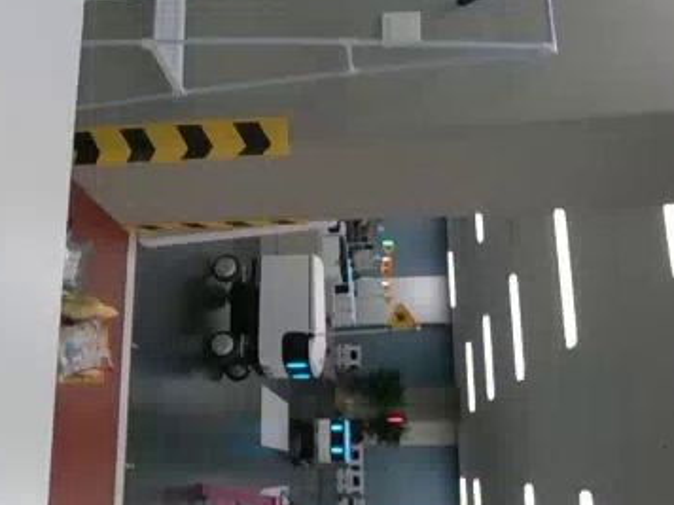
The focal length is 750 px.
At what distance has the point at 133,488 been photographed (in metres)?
3.169

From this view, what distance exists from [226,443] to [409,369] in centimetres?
484.2

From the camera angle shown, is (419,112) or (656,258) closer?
(419,112)

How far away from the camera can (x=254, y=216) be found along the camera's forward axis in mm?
3000

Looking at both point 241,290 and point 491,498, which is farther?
point 491,498

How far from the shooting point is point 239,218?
3.020 metres

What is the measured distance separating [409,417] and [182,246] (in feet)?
19.656

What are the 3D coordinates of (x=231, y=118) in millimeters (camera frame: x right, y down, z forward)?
(-340, -431, 2389)

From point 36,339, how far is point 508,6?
86.01 inches

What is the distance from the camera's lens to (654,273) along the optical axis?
4.661 metres

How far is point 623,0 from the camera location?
2389 mm

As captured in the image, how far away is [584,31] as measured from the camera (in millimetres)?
2371

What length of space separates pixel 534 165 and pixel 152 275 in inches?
74.23

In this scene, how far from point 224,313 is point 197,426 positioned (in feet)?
3.362

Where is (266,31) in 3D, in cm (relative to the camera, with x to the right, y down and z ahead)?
(-23.8, -73.2, 247.3)

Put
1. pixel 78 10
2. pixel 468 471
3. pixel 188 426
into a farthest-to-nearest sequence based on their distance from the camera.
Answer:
pixel 468 471 → pixel 188 426 → pixel 78 10

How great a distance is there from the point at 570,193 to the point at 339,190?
85.2 centimetres

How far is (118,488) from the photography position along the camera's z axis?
296.6 centimetres

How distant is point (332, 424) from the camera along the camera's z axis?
8846 millimetres

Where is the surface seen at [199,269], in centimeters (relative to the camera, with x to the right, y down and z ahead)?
(-85.0, 10.6, 455.4)

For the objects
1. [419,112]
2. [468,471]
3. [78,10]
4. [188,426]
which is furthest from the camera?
[468,471]

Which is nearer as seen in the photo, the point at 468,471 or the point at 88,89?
the point at 88,89

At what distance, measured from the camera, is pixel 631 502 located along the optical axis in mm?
5196
